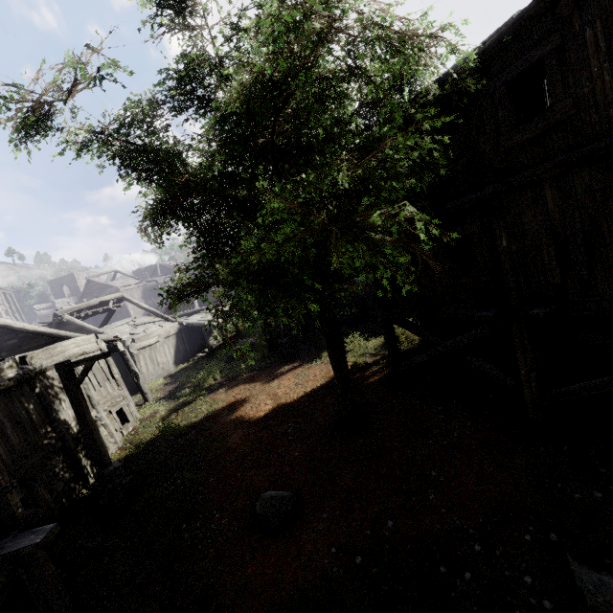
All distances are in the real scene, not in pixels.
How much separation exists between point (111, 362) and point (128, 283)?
3717cm

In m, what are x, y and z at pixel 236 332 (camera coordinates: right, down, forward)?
(-6.55, 2.45, 28.53)

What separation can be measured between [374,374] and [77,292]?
66.2m

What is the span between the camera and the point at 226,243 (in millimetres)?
9281

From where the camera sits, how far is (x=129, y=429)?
14680mm

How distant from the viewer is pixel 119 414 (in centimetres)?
1488

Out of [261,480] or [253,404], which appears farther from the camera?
[253,404]

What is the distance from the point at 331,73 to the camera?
4355 mm

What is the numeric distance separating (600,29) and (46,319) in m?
72.9

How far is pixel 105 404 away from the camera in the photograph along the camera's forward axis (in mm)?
13680

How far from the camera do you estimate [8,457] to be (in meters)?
8.63

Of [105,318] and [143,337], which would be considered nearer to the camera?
[143,337]

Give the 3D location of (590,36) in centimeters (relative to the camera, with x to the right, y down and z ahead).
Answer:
(471, -447, 509)

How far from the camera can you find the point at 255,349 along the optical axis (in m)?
21.8

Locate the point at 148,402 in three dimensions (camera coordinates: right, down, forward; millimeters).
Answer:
(-9076, 5545, 17656)

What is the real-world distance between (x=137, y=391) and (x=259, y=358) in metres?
8.20

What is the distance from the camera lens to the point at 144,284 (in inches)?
1927

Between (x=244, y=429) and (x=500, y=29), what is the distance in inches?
529

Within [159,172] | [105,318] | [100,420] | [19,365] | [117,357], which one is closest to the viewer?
[159,172]

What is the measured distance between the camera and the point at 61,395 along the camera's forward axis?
11.4 metres

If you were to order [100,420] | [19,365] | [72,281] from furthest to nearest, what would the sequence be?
1. [72,281]
2. [100,420]
3. [19,365]

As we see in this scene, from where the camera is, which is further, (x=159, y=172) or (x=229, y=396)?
(x=229, y=396)

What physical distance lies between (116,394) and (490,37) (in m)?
18.2
